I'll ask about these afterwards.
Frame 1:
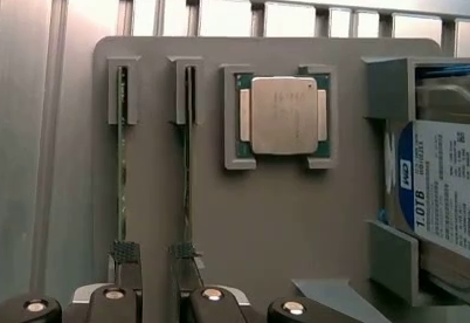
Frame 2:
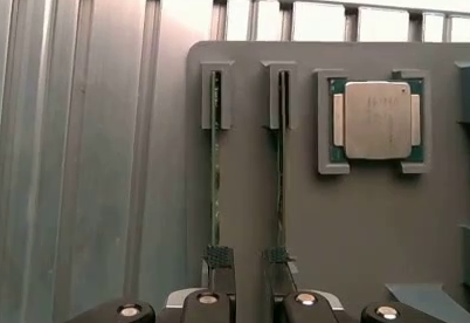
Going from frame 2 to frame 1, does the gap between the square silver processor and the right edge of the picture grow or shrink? grow
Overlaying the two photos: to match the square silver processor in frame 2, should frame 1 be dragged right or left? right
